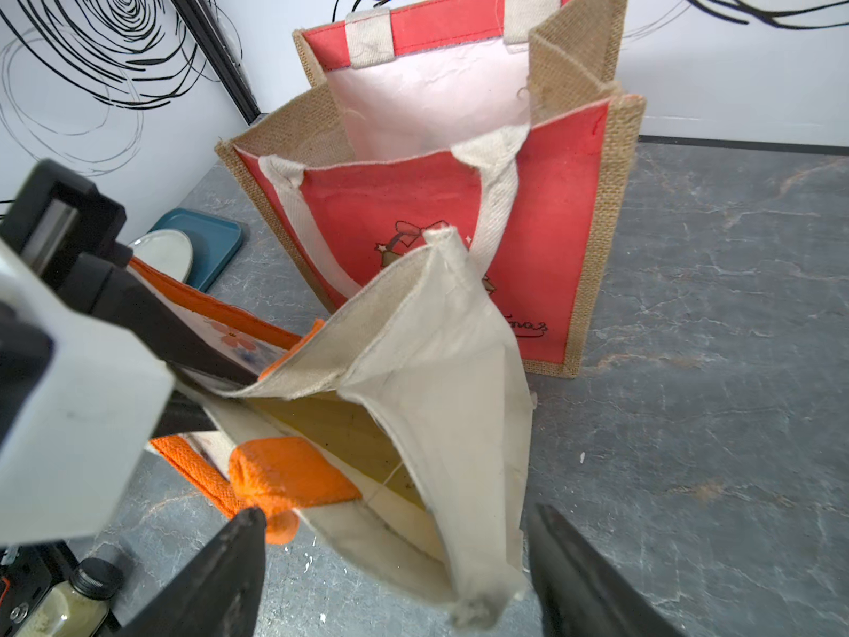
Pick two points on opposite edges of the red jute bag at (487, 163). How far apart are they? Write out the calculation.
Physical size ≈ 22.7 cm
Opposite edges: (278, 110), (621, 197)
Size in the image = sqrt((621 - 278)^2 + (197 - 110)^2) = 354 px
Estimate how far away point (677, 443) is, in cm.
29.1
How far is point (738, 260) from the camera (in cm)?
34.8
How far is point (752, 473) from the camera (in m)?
0.269
